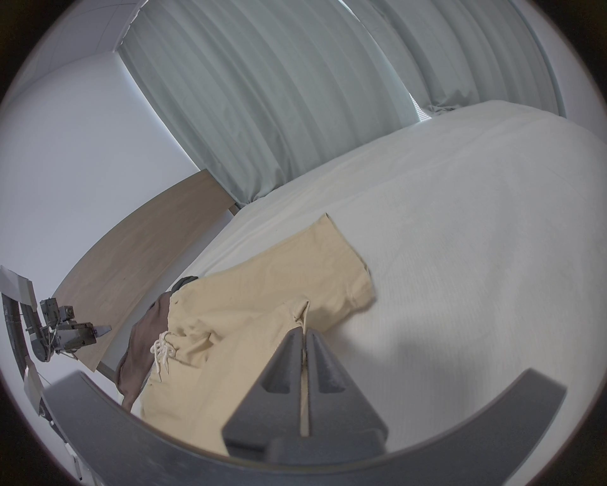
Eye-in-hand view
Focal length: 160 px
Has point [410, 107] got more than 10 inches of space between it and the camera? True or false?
true
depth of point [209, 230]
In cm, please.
111.9 centimeters
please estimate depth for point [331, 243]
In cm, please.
24.9 centimeters
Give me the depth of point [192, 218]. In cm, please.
99.8 centimeters
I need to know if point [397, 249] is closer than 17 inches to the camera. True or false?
true
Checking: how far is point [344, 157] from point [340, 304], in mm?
853 millimeters
